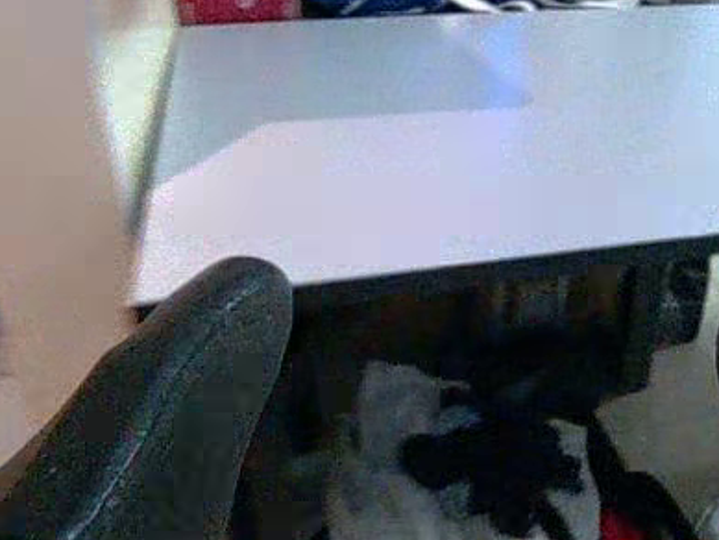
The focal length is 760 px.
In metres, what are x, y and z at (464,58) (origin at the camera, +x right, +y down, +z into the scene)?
(0.116, -0.232, 0.817)

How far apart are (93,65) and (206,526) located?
400mm

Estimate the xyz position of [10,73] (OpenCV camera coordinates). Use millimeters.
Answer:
(-181, -103, 415)

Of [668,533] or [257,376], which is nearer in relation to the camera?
[257,376]

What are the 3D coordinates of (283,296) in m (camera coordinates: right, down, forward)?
(-0.010, 0.004, 0.107)

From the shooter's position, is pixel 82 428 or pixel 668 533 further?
pixel 668 533

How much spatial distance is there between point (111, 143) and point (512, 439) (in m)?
0.610

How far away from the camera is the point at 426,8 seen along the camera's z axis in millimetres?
1100

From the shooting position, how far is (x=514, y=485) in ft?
2.691

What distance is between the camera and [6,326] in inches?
19.41

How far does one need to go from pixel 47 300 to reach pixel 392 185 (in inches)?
8.84

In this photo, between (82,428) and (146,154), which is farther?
(146,154)

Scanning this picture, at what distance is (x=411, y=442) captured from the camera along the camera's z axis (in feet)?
2.860

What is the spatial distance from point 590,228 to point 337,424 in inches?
22.48

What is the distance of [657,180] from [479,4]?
693 millimetres

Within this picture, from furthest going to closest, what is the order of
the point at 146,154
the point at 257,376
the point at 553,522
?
the point at 553,522 → the point at 146,154 → the point at 257,376

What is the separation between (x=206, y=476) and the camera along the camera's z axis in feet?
0.263

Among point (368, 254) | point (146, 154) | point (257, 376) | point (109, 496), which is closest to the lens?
point (109, 496)

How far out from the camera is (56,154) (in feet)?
1.449

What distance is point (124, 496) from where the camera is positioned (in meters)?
0.064

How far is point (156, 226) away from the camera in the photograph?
0.458 m

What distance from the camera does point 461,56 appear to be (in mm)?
818
